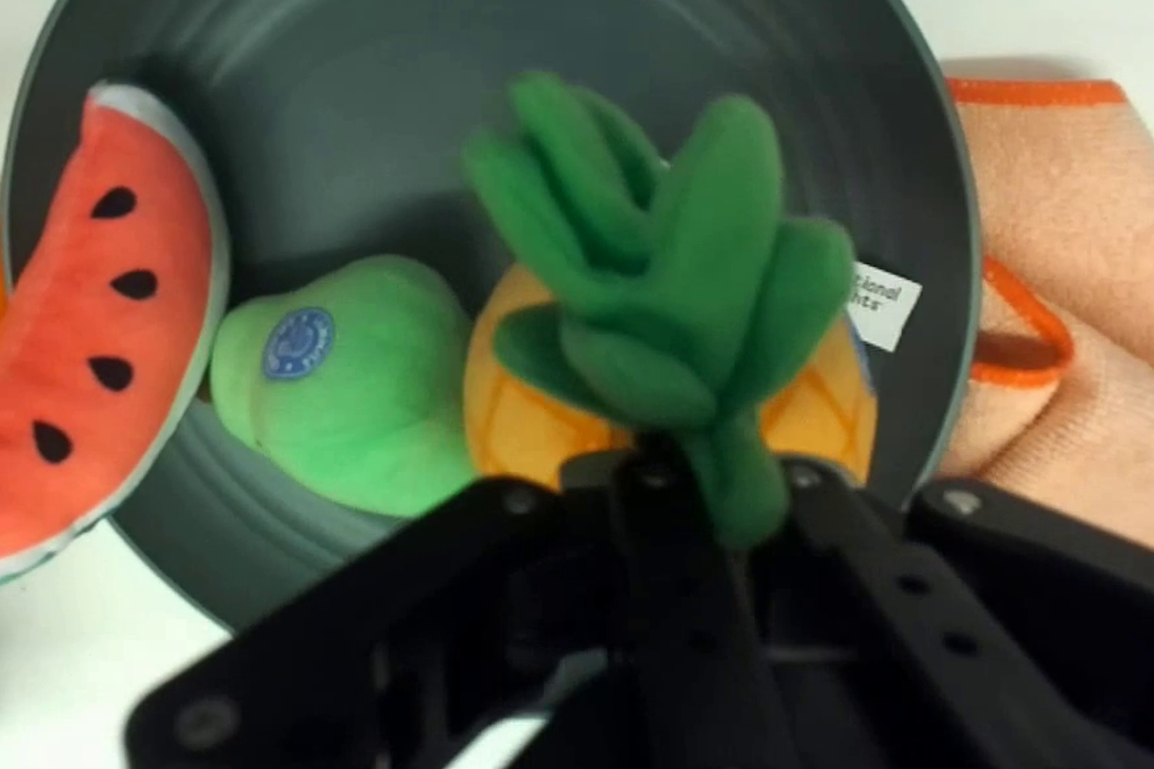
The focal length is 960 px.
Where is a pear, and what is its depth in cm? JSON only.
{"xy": [348, 392], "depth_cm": 22.5}
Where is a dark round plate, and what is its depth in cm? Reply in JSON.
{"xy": [427, 78], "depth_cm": 25.4}
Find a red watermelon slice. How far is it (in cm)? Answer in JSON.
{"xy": [74, 352], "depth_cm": 23.6}
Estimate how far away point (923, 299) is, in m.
0.230
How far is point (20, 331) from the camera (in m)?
0.239
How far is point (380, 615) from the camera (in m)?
0.099
